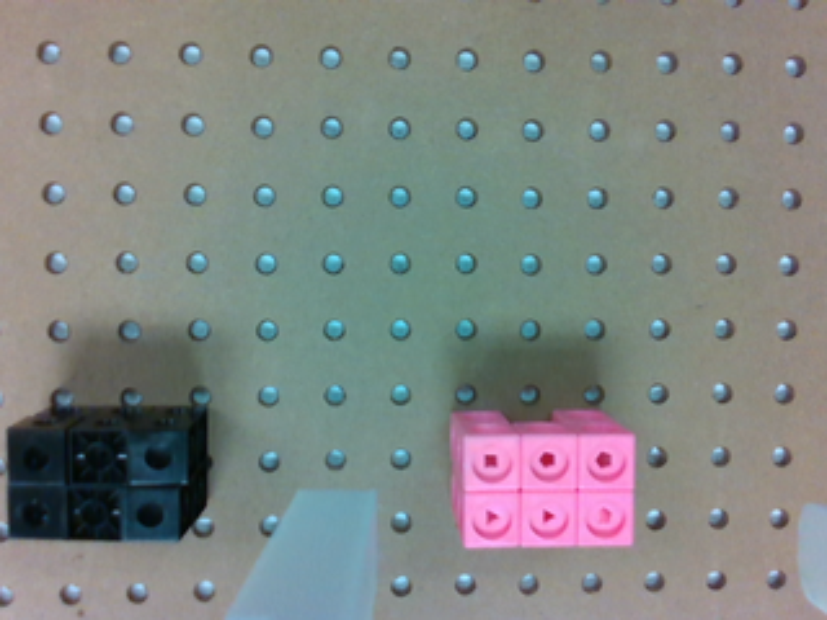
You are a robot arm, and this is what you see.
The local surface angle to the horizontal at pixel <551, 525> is 1 deg.
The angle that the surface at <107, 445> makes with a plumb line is 86 deg.
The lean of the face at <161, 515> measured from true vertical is 80 deg.
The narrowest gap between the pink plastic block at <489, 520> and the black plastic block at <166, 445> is 9cm.
